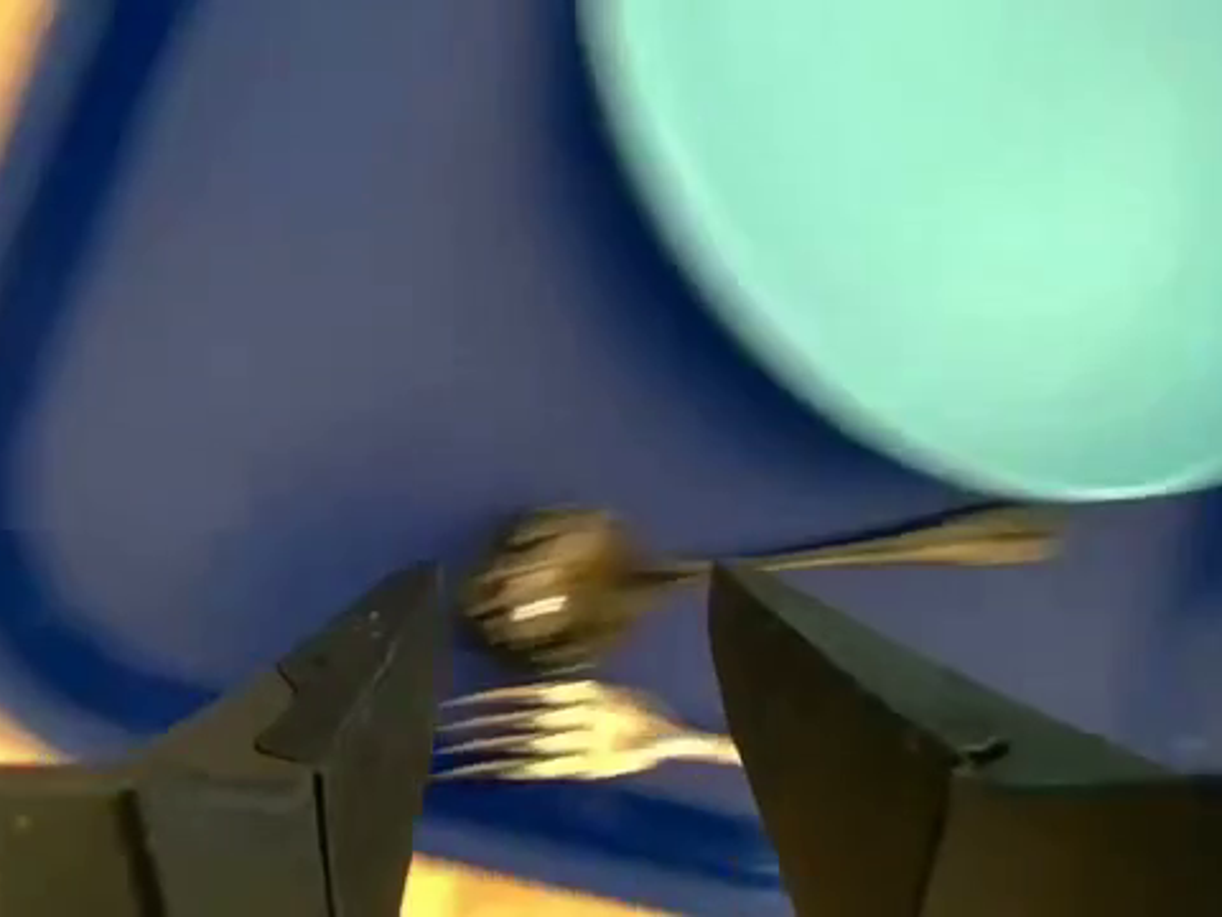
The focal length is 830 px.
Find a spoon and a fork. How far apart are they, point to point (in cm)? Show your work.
Spoon: pixel (563, 584), depth ≈ 18.8 cm
Fork: pixel (553, 729), depth ≈ 19.4 cm
Offset in the image plane ≈ 3.5 cm
Depth offset = 19.4 − 18.8 = 0.6 cm
Total distance = √(offset in the image plane² + depth offset²) = √(3.5² + 0.6²) = 3.6 cm
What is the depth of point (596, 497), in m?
0.201
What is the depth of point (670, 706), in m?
0.202
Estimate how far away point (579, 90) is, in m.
0.206
